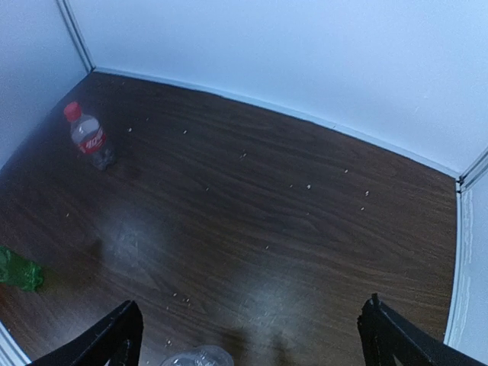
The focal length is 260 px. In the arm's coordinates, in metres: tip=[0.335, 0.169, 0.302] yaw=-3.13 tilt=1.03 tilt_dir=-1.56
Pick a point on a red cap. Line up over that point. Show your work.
Red cap: at (73, 110)
Where the gripper would land: (253, 335)
Error right in the image: about -0.302 m
Error up in the image: about 0.308 m
Image right, in the arm's axes = (cos(yaw), sin(yaw)) = (cos(-3.13), sin(-3.13)) = (-1.000, -0.012)
Image up, in the arm's axes = (-sin(yaw), cos(yaw)) = (0.012, -1.000)
Move = error right * image right + error up * image up = -0.302 * (-1.000, -0.012) + 0.308 * (0.012, -1.000) = (0.306, -0.304) m
Goal = tip + move = (0.335, 0.169) + (0.306, -0.304) = (0.641, -0.135) m
Length of the move = sqrt(0.306^2 + (-0.304)^2) = 0.431 m
Lined up to begin with (within 0.02 m)? 0.431 >= 0.02, so no
